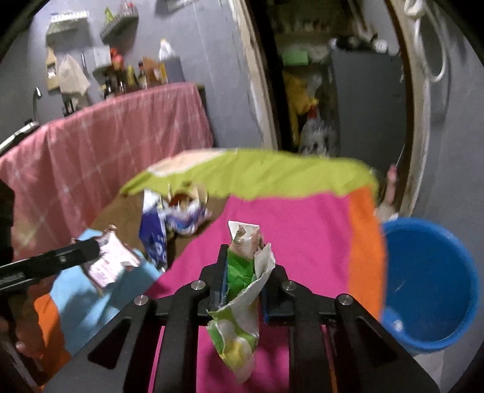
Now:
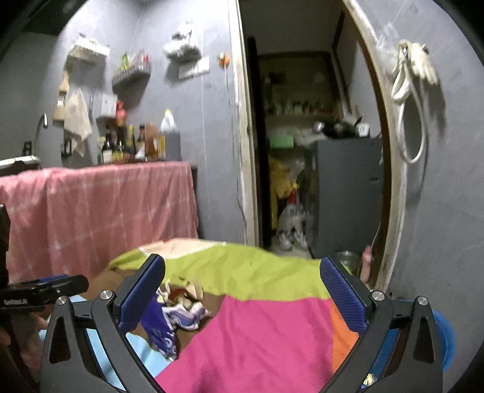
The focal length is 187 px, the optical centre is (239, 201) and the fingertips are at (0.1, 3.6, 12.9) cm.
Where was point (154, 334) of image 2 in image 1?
[148, 244]
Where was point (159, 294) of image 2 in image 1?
[160, 204]
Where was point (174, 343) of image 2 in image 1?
[164, 249]
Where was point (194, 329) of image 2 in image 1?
[192, 234]
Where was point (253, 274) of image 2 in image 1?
[263, 173]
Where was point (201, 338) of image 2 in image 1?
[199, 243]
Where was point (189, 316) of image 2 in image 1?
[184, 216]
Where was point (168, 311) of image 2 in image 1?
[164, 216]
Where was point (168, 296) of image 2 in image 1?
[169, 203]
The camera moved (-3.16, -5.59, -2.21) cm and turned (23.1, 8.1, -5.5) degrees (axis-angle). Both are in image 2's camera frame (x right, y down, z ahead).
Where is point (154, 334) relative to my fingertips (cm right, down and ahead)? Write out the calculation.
Match in image 1: (148, 244)
Lens distortion: too large to triangulate
Estimated depth ≈ 15.5 cm
Right of the camera ≈ -9.7 cm
Down from the camera ≈ 15.2 cm
Offset = (right, down, depth) - fingertips = (-9.7, 15.2, 15.5) - (0.1, 3.6, 12.9) = (-9.8, 11.6, 2.6) cm
Would closing now pinch that exact spot? no
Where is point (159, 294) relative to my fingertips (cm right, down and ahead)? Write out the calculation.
Match in image 1: (160, 204)
Lens distortion: too large to triangulate
Estimated depth ≈ 23.3 cm
Right of the camera ≈ -11.9 cm
Down from the camera ≈ 13.8 cm
Offset = (right, down, depth) - fingertips = (-11.9, 13.8, 23.3) - (0.1, 3.6, 12.9) = (-12.0, 10.2, 10.4) cm
Would closing now pinch that exact spot? no
